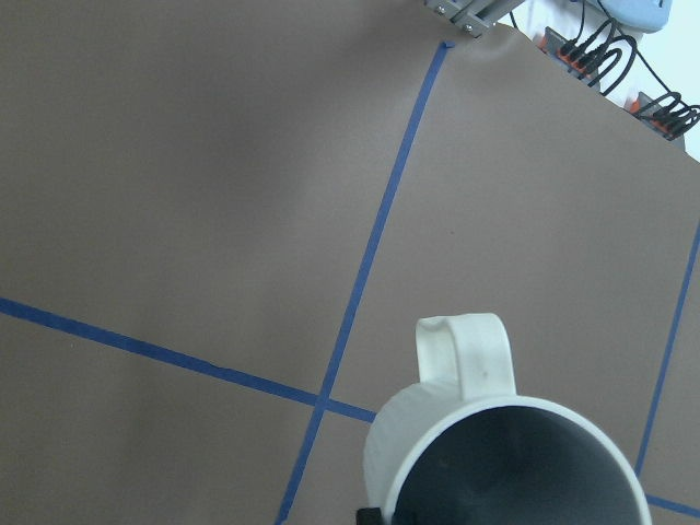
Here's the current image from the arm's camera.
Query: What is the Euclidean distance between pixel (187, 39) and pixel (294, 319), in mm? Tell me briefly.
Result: Taking depth into account, pixel (187, 39) and pixel (294, 319) are 239 mm apart.
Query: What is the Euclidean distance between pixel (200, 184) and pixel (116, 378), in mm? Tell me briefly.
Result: Taking depth into account, pixel (200, 184) and pixel (116, 378) are 160 mm apart.
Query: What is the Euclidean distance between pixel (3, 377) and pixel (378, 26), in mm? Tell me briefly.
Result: Taking depth into account, pixel (3, 377) and pixel (378, 26) are 410 mm apart.
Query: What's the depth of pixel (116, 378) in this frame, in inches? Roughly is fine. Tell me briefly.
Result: The distance between the lens and pixel (116, 378) is 15 in.
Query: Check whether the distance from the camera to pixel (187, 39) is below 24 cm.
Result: nope
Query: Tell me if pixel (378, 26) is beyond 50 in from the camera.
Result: nope
